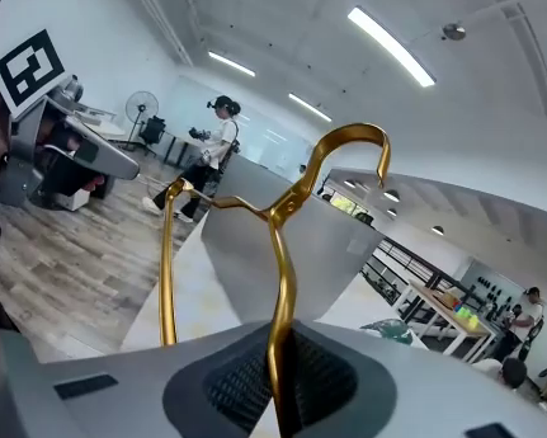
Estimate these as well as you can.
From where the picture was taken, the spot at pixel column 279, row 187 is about 0.33 m away.
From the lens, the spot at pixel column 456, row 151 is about 2.49 m away.
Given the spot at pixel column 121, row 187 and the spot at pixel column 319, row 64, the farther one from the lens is the spot at pixel column 319, row 64.
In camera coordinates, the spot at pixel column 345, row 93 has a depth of 4.78 m.
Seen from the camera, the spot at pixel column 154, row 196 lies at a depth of 2.93 m.
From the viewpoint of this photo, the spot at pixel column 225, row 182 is 0.51 m away.
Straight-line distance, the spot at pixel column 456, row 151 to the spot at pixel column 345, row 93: 3.55 m.
